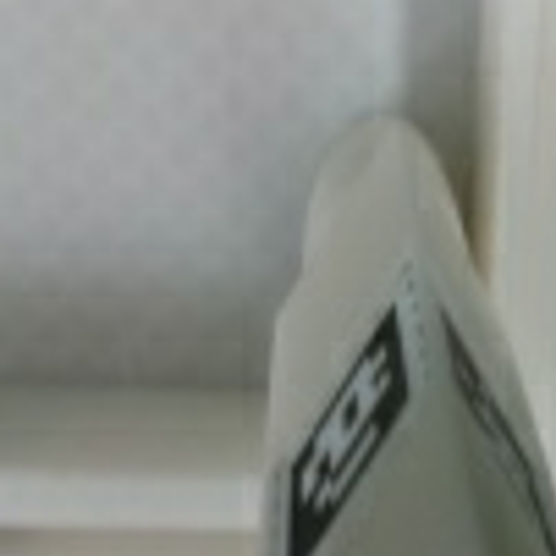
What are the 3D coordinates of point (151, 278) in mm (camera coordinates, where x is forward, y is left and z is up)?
(193, 27, 0)

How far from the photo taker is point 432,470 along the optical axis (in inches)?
3.45

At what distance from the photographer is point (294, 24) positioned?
18.2cm

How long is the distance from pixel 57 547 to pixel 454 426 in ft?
0.35

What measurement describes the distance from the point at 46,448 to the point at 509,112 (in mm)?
100

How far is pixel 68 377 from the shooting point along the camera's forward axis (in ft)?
0.65

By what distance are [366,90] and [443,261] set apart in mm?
64

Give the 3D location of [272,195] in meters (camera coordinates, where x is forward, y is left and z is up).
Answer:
(0.188, 0.001, 0.010)

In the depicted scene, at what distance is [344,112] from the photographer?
0.605 feet

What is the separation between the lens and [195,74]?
18.4 centimetres

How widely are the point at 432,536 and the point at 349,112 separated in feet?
0.35

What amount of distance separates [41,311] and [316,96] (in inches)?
2.56

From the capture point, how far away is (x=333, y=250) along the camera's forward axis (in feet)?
0.51

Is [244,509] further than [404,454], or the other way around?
[244,509]

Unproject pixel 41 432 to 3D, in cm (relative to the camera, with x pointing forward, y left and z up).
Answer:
(18.8, 4.9, -1.8)

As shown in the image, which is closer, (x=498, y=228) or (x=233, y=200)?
(x=498, y=228)

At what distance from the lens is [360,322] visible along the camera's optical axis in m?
0.13

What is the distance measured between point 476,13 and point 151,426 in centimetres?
8.4

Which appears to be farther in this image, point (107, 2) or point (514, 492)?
point (107, 2)

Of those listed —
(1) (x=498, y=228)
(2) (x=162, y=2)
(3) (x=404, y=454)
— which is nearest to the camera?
(3) (x=404, y=454)

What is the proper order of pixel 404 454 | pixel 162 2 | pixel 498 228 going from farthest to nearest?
pixel 162 2 > pixel 498 228 > pixel 404 454

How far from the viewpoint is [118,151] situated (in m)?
0.19

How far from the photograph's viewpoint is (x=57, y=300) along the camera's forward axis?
0.639ft
